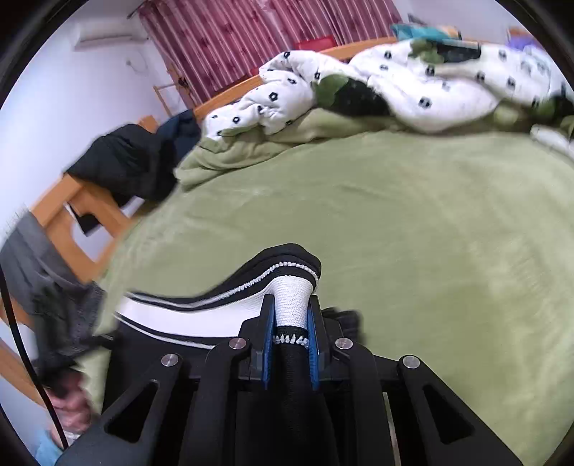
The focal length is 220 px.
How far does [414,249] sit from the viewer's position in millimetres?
218

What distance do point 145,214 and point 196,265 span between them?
662 mm

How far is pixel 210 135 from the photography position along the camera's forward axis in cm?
63.5

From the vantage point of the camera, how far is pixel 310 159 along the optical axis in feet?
1.563

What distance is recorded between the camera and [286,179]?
1.472 ft

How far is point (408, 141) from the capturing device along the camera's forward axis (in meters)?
0.385

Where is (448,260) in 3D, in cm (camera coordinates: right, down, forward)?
(16.6, 1.6, 18.9)

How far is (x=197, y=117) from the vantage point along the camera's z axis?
2.663 ft

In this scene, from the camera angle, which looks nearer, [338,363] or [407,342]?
[338,363]

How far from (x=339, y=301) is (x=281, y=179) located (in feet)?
1.045

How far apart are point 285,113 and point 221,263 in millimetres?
406

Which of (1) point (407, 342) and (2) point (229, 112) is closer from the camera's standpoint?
(1) point (407, 342)

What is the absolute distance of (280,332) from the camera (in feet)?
0.305

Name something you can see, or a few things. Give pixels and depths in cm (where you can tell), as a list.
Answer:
- white spotted duvet (413,82): 34.7 cm
- white waistband (292,298): 10.4 cm
- band (187,315)

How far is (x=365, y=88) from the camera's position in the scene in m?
0.405

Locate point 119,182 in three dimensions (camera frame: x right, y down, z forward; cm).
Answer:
(-65.2, -23.5, 63.0)

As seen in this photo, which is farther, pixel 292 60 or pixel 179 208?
pixel 179 208

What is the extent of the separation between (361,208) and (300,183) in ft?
0.514
